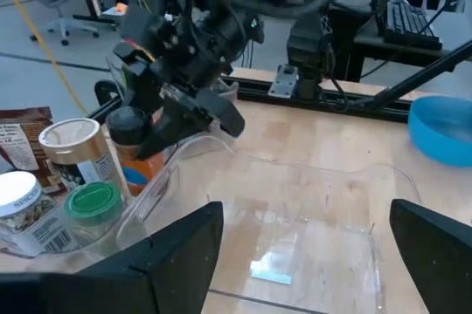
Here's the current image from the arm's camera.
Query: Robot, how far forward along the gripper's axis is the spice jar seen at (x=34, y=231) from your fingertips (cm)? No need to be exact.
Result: 12 cm.
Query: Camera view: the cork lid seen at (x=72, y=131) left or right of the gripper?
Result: Left.
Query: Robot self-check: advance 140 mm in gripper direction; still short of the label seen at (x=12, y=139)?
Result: Yes.
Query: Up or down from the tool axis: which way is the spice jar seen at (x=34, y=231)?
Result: Down.
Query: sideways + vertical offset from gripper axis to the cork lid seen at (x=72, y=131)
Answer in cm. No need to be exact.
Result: Left 24 cm; down 2 cm.
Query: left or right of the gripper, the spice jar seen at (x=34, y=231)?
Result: Left.
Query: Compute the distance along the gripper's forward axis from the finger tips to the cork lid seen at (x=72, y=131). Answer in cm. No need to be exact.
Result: 20 cm.
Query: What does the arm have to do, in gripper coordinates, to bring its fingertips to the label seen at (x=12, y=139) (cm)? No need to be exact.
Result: Left 32 cm; down 4 cm; forward 22 cm.
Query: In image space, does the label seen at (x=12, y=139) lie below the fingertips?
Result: No.
